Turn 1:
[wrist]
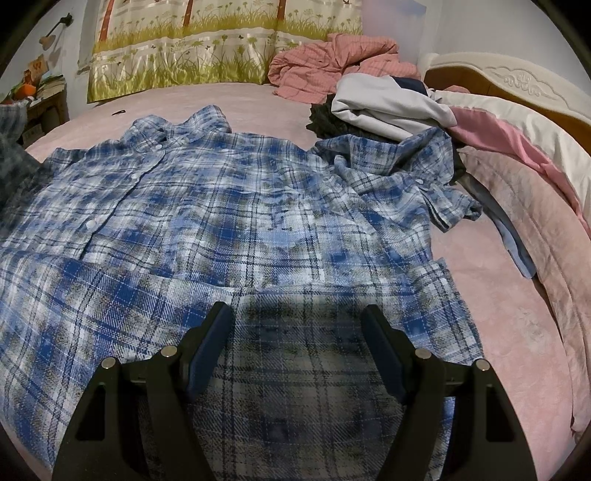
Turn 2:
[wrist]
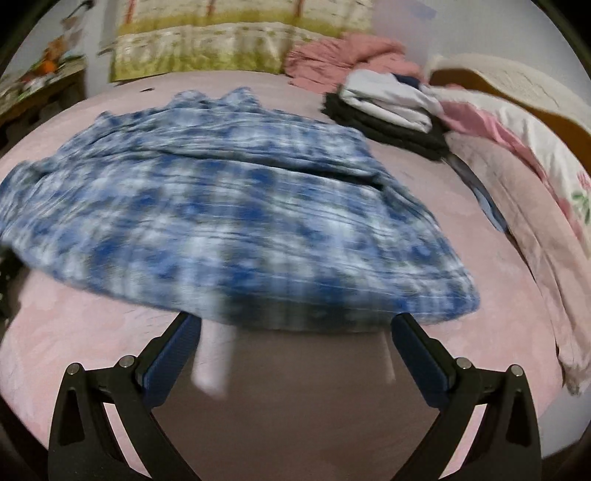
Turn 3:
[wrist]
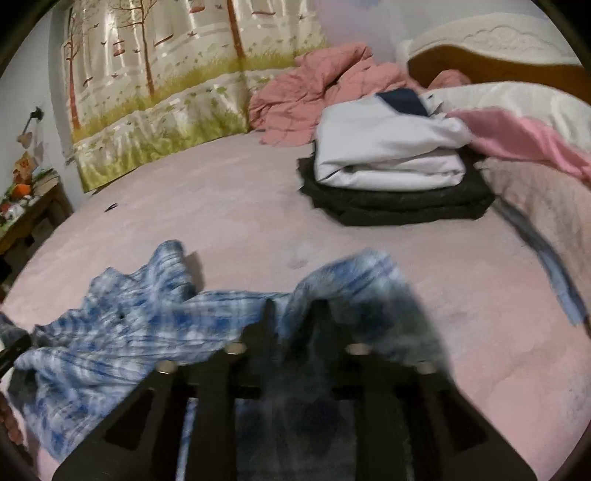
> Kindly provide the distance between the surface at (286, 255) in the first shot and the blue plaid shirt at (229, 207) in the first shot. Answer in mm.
In the real scene, the surface at (286, 255) in the first shot and the blue plaid shirt at (229, 207) in the first shot are separated by 77 mm, point to point.
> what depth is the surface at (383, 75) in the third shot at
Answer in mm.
Looking through the camera, the surface at (383, 75) in the third shot is about 489 mm away.
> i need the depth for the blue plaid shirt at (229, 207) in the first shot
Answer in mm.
The z-distance from the camera to the blue plaid shirt at (229, 207) in the first shot is 198 mm.
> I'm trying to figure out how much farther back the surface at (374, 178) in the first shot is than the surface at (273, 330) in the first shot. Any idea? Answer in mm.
The offset in depth of the surface at (374, 178) in the first shot relative to the surface at (273, 330) in the first shot is 88 mm.
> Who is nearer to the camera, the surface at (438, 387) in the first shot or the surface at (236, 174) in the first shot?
The nearer to the camera, of the surface at (438, 387) in the first shot and the surface at (236, 174) in the first shot, is the surface at (438, 387) in the first shot.
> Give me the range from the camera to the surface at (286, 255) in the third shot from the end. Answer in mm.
From where the picture was taken, the surface at (286, 255) in the third shot from the end is about 162 mm away.
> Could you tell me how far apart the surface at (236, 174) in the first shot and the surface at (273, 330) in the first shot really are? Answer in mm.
The segment joining the surface at (236, 174) in the first shot and the surface at (273, 330) in the first shot has a length of 193 mm.
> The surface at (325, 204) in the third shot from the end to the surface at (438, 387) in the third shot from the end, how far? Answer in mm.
distance from the surface at (325, 204) in the third shot from the end to the surface at (438, 387) in the third shot from the end is roughly 170 mm
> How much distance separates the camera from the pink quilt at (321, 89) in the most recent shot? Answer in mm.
The camera sees the pink quilt at (321, 89) in the most recent shot at a depth of 640 mm.
